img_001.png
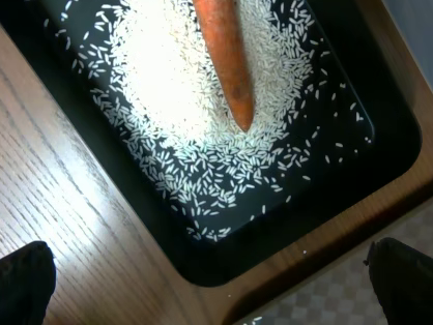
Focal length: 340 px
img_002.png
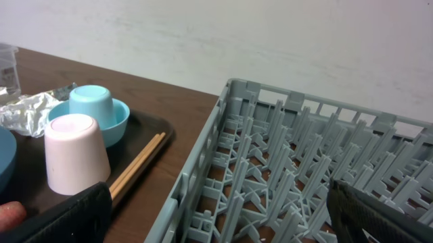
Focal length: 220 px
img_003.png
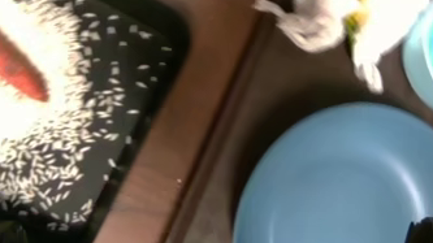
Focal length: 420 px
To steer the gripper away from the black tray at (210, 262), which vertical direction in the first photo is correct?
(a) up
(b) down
(a)
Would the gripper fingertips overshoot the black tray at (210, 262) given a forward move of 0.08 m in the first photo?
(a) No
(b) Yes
(a)
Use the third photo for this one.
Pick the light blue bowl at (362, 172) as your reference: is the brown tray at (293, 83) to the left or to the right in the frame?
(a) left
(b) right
(a)
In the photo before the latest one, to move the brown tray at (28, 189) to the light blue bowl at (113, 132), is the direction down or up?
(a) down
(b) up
(b)
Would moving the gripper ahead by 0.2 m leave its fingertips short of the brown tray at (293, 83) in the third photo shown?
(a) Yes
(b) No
(a)
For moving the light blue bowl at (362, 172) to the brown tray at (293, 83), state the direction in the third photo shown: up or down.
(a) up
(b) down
(a)
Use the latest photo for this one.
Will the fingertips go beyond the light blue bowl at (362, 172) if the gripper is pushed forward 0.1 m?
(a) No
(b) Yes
(a)
